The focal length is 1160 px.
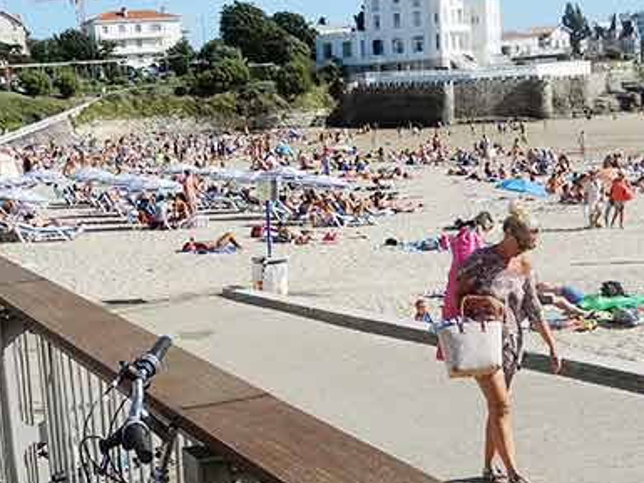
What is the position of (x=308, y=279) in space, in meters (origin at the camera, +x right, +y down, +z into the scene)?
(-0.24, 0.71, 21.39)

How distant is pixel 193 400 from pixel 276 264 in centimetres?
1496

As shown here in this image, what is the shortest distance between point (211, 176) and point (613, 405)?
2987 cm

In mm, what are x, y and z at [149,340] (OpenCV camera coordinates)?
(-434, 251, 2956)

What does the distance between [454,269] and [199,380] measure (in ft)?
30.9

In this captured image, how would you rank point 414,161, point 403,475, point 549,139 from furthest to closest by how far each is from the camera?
point 549,139 → point 414,161 → point 403,475

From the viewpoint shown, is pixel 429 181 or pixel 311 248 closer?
pixel 311 248

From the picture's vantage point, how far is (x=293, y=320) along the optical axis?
14.9 metres

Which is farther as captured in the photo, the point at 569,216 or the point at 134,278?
the point at 569,216

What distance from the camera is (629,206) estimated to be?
31.8 meters

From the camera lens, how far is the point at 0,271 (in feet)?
13.8

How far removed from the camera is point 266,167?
41.6 meters

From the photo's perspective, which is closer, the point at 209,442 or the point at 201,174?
the point at 209,442

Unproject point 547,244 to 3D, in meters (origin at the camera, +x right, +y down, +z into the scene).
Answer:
(4.97, 0.07, 25.18)

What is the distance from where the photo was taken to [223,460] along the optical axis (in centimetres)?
233

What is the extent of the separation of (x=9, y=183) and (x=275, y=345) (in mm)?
25763

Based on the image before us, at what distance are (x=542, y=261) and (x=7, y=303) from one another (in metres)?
19.6

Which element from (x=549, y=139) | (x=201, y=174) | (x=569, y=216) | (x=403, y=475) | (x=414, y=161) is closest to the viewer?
(x=403, y=475)

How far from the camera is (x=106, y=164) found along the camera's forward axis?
54.1 meters

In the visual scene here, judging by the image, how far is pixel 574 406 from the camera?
31.0ft

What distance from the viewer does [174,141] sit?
249 feet

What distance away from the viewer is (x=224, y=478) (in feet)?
7.86

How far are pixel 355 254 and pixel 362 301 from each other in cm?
711
